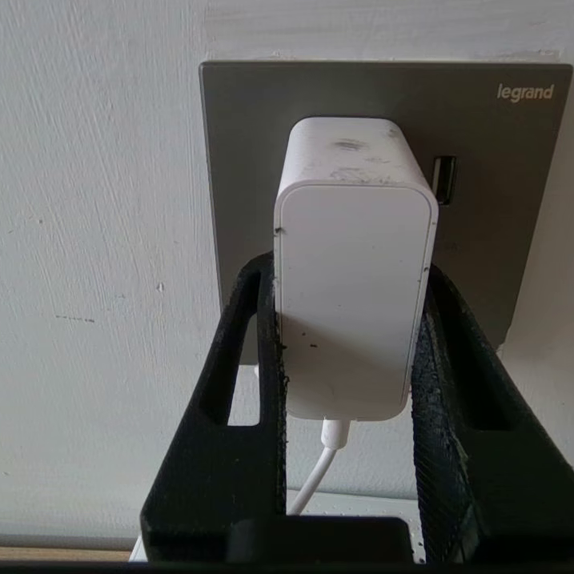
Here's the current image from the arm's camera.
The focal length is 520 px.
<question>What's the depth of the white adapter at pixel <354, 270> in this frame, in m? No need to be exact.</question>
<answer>About 0.10 m from the camera.</answer>
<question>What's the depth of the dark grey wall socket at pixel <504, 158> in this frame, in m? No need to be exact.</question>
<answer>About 0.13 m from the camera.</answer>
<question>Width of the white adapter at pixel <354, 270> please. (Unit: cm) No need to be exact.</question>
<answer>Looks like 3 cm.</answer>
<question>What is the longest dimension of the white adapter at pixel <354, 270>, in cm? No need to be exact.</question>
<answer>I'd put the white adapter at pixel <354, 270> at 7 cm.</answer>
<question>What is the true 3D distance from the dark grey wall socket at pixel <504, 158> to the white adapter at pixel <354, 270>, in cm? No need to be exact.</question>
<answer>Around 6 cm.</answer>
